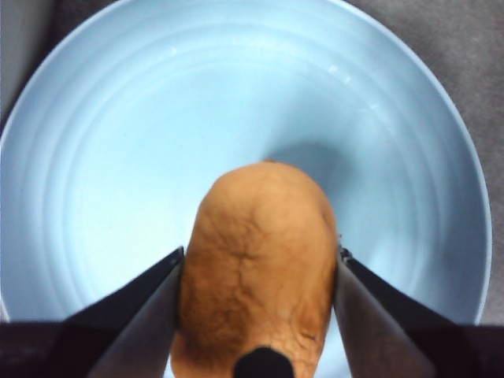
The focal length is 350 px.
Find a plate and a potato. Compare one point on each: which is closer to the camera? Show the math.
Plate: at (165, 94), depth ≈ 16.0 cm
Potato: at (257, 279), depth ≈ 9.9 cm
Comparison: 9.9 < 16.0
Answer: potato
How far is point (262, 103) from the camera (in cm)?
15.5
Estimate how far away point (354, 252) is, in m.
0.156
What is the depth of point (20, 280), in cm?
16.2
